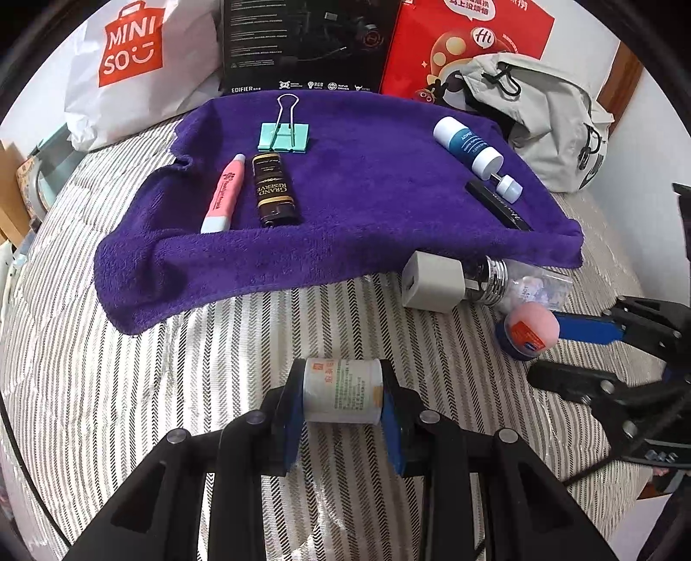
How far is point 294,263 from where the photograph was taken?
13.1 centimetres

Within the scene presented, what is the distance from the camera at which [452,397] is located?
12.9cm

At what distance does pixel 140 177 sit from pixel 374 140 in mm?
235

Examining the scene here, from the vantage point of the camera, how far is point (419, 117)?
0.243m

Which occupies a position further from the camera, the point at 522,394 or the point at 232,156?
the point at 232,156

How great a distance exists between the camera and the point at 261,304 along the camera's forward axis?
0.462ft

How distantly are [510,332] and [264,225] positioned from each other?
0.534ft

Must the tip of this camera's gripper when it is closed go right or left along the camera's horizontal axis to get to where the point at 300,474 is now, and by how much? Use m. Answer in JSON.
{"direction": "left", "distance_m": 0.019}

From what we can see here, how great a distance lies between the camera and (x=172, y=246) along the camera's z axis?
106 mm

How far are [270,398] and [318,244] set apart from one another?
0.073 meters

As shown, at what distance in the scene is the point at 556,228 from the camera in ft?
0.603

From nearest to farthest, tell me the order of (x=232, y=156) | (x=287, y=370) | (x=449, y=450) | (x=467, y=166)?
(x=449, y=450) → (x=287, y=370) → (x=232, y=156) → (x=467, y=166)

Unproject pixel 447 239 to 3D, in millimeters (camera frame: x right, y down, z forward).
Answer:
(58, -33, 136)

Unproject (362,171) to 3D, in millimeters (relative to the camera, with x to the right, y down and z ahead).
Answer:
(17, -104, 198)

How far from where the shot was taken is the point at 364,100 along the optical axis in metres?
0.225

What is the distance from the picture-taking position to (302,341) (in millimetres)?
135

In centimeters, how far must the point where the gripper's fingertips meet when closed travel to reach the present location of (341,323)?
2.4

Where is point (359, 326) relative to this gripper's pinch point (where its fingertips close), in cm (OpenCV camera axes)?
(1.0, -2.0, 1.2)

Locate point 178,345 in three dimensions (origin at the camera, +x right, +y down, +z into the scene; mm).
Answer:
(-88, 25, 123)

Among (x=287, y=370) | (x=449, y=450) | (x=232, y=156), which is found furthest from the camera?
(x=232, y=156)

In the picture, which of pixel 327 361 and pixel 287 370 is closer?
pixel 327 361

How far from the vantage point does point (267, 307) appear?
0.140 meters

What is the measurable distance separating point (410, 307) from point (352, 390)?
0.221 feet

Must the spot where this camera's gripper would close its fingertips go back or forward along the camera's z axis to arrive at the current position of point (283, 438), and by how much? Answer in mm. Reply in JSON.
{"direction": "back", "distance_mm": 59}

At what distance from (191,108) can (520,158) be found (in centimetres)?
40.5

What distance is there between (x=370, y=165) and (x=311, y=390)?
0.611 ft

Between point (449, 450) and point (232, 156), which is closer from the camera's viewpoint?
point (449, 450)
